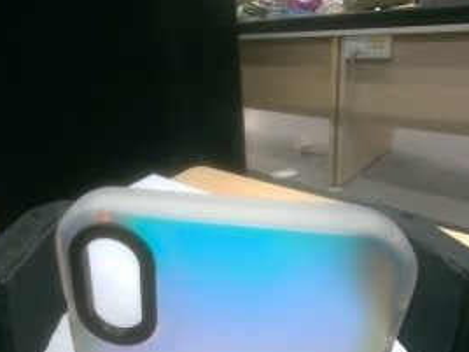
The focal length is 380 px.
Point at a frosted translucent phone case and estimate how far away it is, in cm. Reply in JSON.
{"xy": [275, 279], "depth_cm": 7.7}
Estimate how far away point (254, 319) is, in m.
0.081
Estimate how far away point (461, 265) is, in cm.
7.4
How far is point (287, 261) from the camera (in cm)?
7.5
